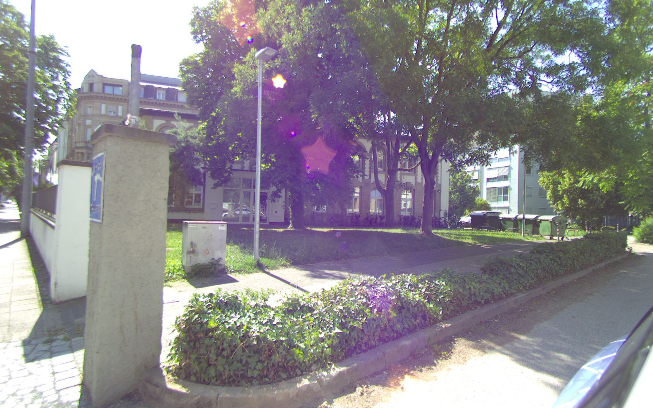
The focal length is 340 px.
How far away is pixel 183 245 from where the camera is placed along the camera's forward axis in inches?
260

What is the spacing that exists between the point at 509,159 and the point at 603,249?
155ft

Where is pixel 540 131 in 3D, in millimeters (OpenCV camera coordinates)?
(5687, -1713, 8805)

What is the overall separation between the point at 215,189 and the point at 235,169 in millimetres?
1964

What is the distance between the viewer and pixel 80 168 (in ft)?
156

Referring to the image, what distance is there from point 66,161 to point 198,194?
4484 centimetres

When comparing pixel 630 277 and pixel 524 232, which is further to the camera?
pixel 524 232

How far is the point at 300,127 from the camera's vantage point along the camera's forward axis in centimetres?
1288

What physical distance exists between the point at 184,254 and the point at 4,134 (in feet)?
76.1

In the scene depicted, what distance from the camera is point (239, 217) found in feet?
78.6

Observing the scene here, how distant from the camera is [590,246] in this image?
9.37 metres

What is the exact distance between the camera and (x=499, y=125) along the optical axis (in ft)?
26.6

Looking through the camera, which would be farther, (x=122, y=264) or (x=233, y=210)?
(x=233, y=210)

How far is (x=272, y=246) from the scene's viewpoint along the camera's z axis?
400 inches

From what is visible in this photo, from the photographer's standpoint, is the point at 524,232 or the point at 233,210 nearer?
the point at 524,232

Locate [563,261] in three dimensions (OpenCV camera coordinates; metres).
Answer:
(5.48, 1.35, 7.65)

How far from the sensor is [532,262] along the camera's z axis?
6747mm

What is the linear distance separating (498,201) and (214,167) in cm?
4784

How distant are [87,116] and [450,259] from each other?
54.7m

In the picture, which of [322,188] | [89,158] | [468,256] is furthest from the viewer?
[89,158]

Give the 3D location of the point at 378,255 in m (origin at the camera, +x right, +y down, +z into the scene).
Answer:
(1.61, 1.53, 9.68)

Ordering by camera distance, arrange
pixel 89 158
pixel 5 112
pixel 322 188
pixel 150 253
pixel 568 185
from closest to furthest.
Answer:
pixel 150 253, pixel 322 188, pixel 5 112, pixel 568 185, pixel 89 158

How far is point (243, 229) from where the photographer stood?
58.0 feet
